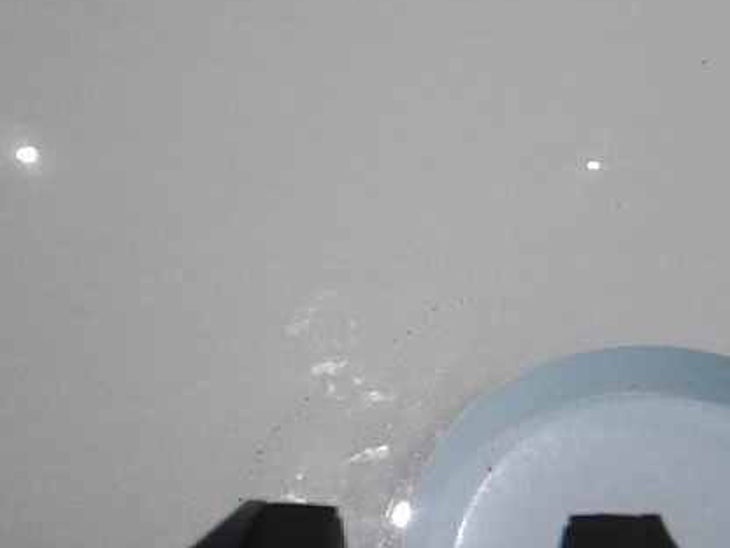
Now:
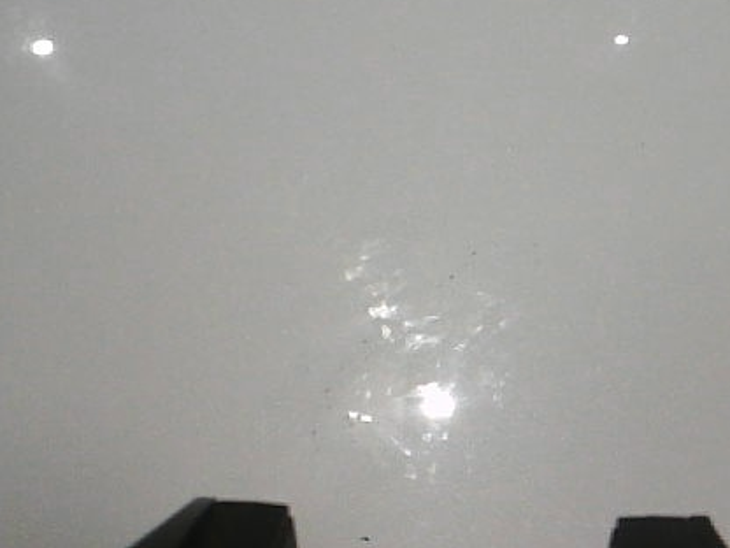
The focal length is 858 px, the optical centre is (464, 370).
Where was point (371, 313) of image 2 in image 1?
[315, 369]
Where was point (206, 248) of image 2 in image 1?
[137, 298]
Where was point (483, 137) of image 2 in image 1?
[447, 194]
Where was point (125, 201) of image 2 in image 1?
[53, 249]
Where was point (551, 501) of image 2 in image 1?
out of view
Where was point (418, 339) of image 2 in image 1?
[368, 397]
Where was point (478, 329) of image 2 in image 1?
[435, 387]
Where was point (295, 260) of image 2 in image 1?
[236, 312]
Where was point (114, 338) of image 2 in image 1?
[22, 391]
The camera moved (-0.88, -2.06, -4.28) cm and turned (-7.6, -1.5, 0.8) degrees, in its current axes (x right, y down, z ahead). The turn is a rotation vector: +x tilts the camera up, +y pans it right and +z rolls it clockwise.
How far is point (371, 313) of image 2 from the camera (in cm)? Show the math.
Same point in image 1: (315, 369)
Lens distortion: small
With the camera's turn undone = (315, 369) rotated by (7.6, 1.5, -0.8) degrees = (336, 257)
Shift in y = 257 - 313 = -56 px
Pixels from centre = 257 - 370 = -113 px
Depth = (focal length * move down - pixels from centre * move ahead) / shift = (858 * (-2.06) - (-113) * (-4.28)) / (-56) = (-1767.48 - 483.64) / (-56) = -2251.12 / (-56) = 40.2 cm
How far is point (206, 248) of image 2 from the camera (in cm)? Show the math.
Same point in image 1: (137, 298)
Lens distortion: small
With the camera's turn undone = (137, 298) rotated by (7.6, 1.5, -0.8) degrees = (155, 187)
Shift in y = 187 - 248 = -61 px
Pixels from centre = 187 - 370 = -183 px
Depth = (focal length * move down - pixels from centre * move ahead) / shift = (858 * (-2.06) - (-183) * (-4.28)) / (-61) = (-1767.48 - 783.24) / (-61) = -2550.72 / (-61) = 41.8 cm
